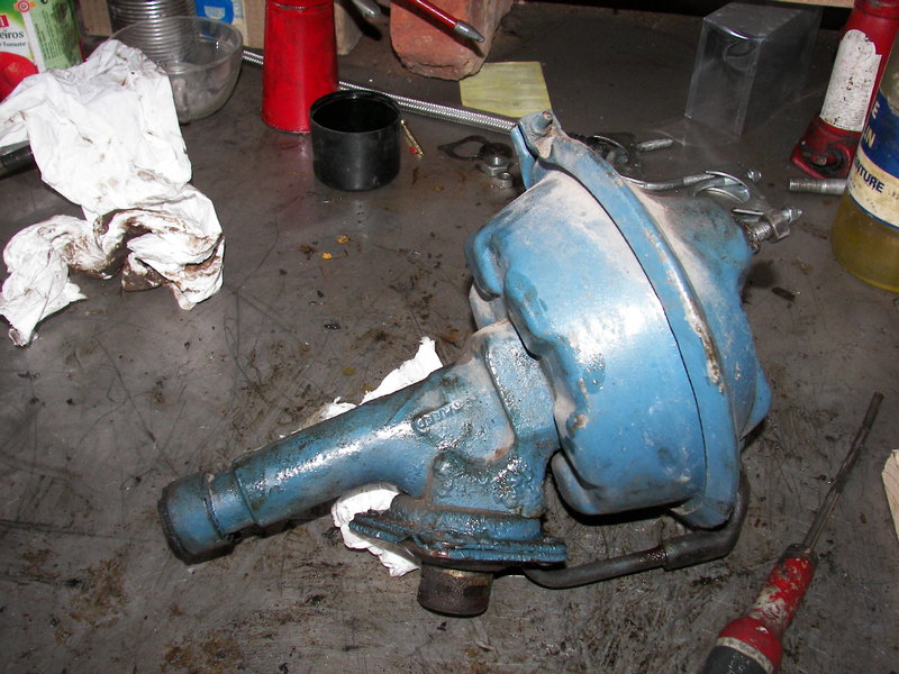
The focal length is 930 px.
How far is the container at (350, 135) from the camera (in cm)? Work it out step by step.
Edge pixels: (355, 90), (355, 191)
Real size ≈ 7.9 cm
Apparent size = 191 − 90 = 101 px
Distance = focal length × real size ÷ apparent size = 930 × 7.9 ÷ 101 = 72.7 cm
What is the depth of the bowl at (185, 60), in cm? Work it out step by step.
Edge pixels: (138, 21), (211, 115)
Real size ≈ 10.2 cm
Apparent size = √((211 − 138)² + (115 − 21)²) = 119 px
Distance = focal length × real size ÷ apparent size = 930 × 10.2 ÷ 119 = 79.7 cm
